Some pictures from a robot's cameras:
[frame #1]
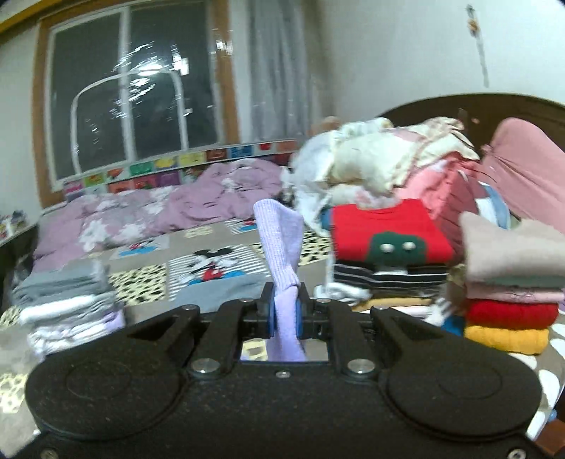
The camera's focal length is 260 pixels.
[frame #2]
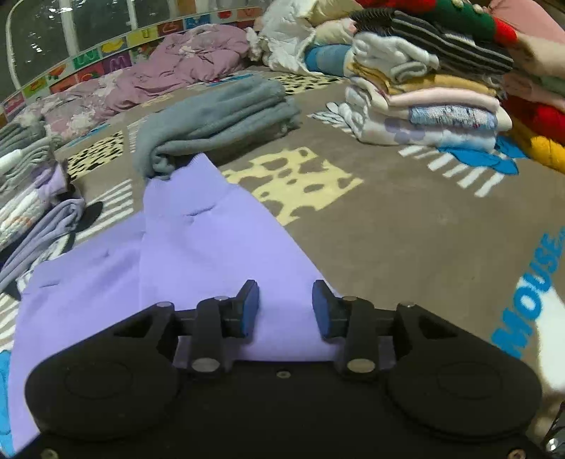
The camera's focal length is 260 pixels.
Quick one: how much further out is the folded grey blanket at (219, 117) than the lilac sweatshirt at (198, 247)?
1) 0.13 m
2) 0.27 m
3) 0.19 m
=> 1) 0.13 m
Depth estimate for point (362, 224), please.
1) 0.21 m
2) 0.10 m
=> 1) 0.21 m
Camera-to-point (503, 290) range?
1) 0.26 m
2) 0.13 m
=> 2) 0.13 m
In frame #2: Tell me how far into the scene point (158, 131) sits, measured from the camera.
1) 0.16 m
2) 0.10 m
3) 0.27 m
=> 3) 0.27 m
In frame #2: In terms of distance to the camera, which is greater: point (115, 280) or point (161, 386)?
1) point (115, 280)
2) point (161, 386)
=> 1) point (115, 280)
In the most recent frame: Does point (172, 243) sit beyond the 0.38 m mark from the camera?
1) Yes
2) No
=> 2) No
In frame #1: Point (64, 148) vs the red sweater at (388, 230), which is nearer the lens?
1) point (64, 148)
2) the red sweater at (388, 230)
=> 2) the red sweater at (388, 230)
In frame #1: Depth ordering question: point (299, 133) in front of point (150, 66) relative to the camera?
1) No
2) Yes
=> 1) No
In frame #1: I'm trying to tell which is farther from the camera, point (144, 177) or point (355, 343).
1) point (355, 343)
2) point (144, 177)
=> 2) point (144, 177)
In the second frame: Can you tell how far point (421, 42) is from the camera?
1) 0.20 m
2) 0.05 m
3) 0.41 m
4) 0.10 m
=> 1) 0.20 m
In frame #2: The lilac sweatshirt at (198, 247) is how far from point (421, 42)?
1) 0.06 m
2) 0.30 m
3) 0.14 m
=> 2) 0.30 m
